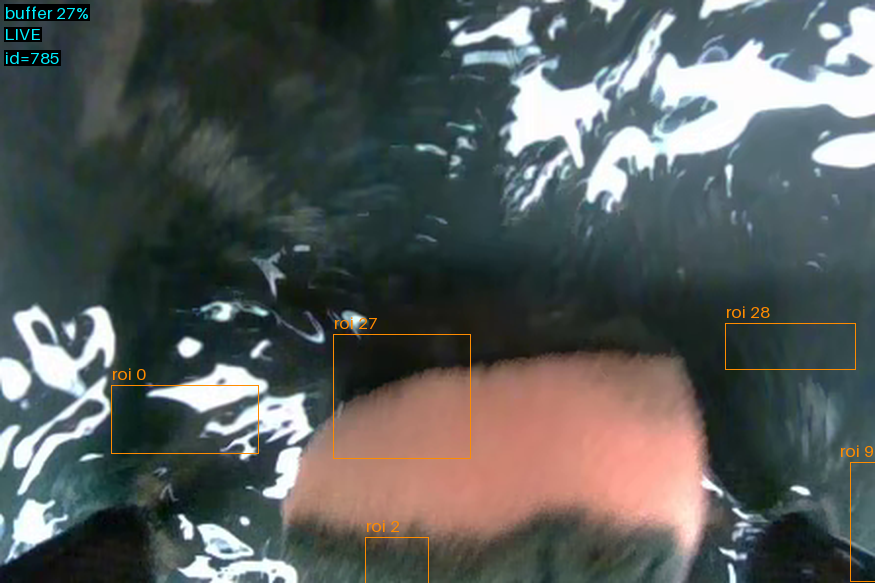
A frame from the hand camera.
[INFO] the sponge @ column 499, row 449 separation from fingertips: 1.0 inches.
